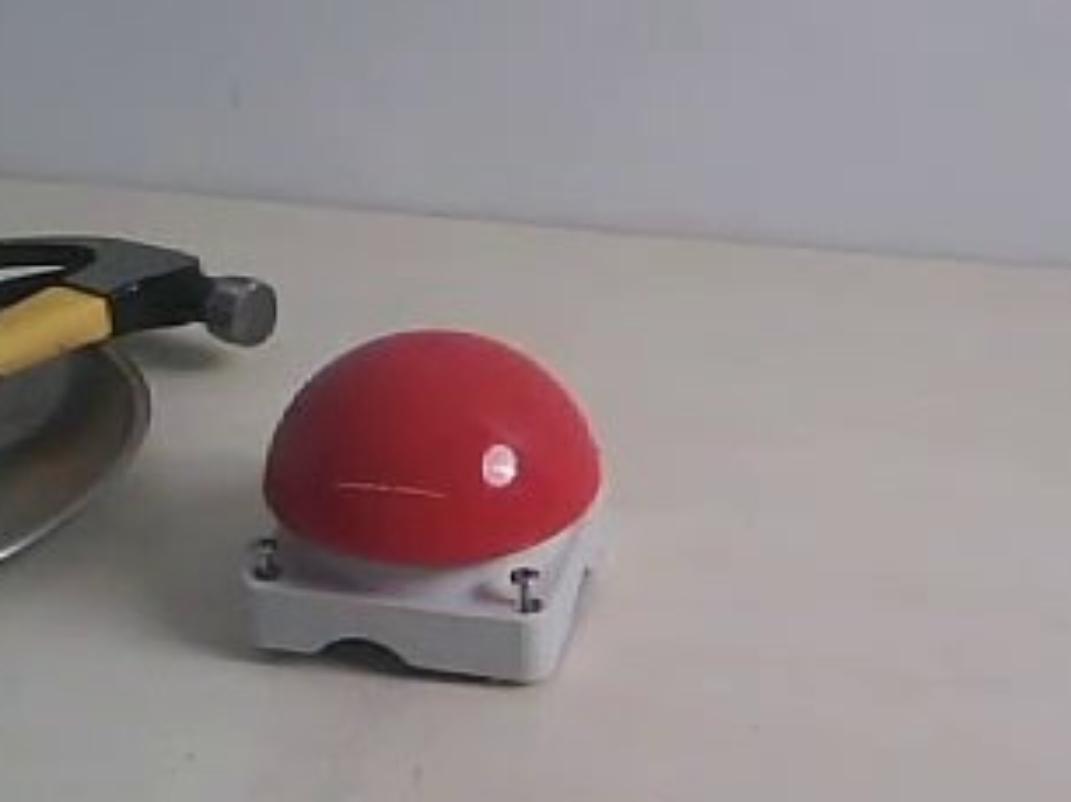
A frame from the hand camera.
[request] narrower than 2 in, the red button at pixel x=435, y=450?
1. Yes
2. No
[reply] 2. No
